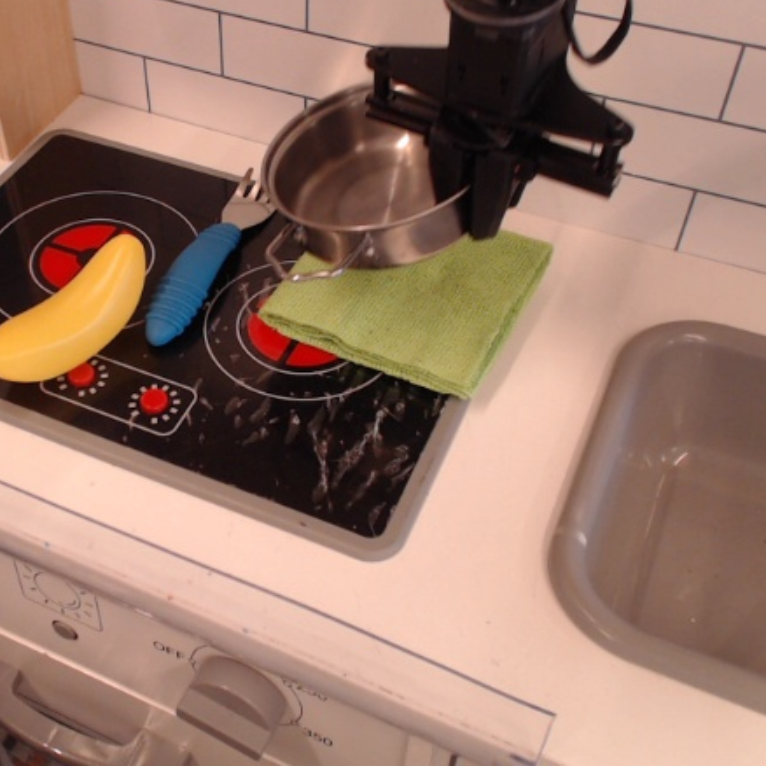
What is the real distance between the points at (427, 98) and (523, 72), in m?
0.058
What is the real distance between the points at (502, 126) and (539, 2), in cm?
6.4
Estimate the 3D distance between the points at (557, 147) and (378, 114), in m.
0.072
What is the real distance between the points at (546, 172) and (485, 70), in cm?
5.0
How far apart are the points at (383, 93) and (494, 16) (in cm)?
8.0
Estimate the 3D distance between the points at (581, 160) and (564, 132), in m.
0.019
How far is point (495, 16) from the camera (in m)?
0.340
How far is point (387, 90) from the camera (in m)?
0.414
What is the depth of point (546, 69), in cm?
38.4
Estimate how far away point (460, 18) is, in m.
0.346
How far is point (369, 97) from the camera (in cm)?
41.7
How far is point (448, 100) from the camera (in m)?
0.387
